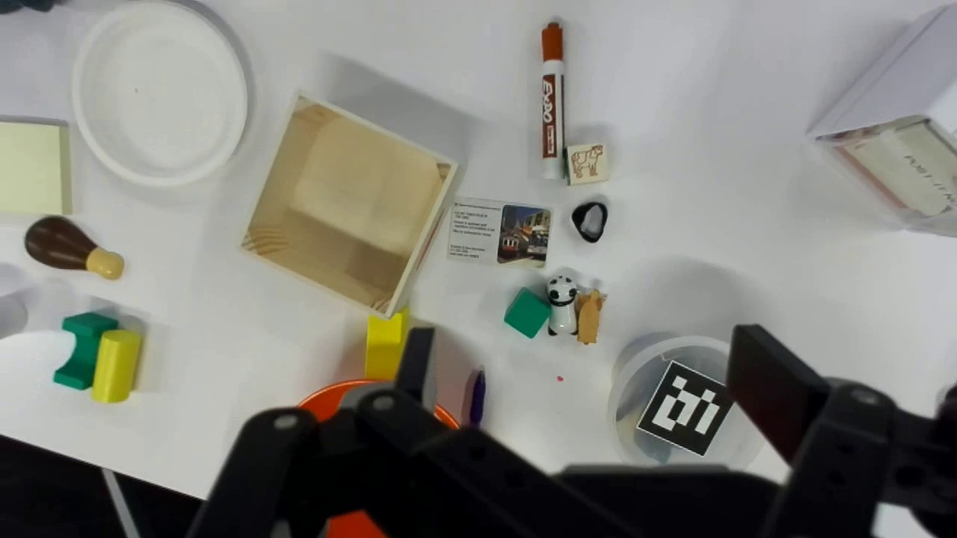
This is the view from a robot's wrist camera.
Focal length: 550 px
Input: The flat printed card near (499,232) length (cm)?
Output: 8.5
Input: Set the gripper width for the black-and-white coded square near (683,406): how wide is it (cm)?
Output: 5.7
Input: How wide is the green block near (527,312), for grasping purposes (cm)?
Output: 3.2
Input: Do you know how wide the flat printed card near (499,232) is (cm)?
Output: 5.1
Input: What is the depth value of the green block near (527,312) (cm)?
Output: 45.7
